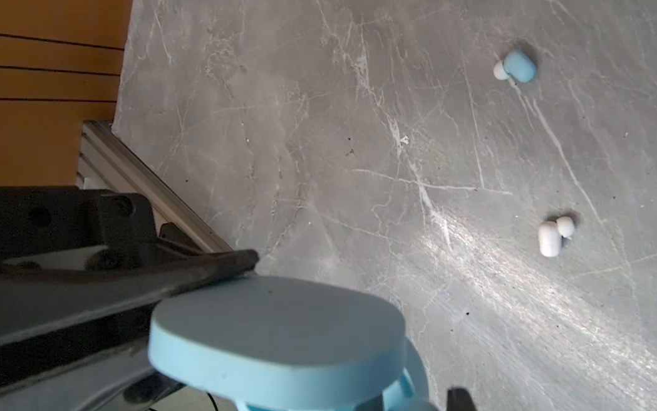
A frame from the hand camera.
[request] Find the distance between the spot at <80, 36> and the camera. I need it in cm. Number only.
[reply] 58.7
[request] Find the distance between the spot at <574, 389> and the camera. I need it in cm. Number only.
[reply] 26.5
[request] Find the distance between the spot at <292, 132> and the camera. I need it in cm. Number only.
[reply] 39.8
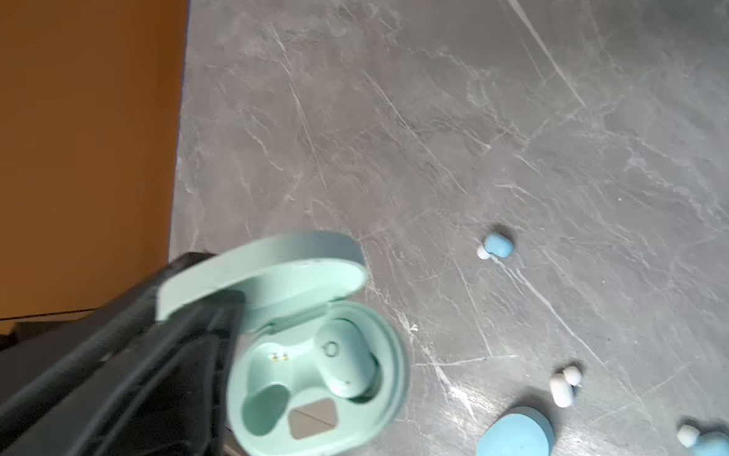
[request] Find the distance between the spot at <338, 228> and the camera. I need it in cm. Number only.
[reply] 41.1
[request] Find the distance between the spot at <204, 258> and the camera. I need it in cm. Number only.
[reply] 11.8
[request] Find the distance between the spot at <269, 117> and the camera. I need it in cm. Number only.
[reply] 47.6
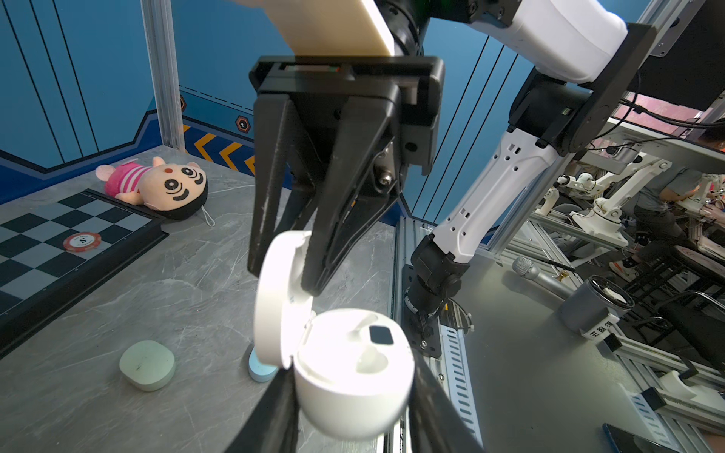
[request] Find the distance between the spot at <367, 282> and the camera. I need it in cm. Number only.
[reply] 53.1
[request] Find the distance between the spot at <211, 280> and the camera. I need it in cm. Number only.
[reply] 43.6
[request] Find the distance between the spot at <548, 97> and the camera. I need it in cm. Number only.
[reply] 32.0
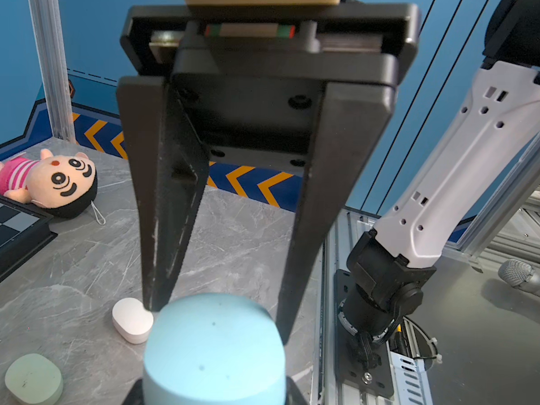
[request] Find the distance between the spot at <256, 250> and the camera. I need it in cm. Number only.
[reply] 55.9
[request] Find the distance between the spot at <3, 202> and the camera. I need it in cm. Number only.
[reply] 42.8
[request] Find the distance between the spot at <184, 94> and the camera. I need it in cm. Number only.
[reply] 10.9
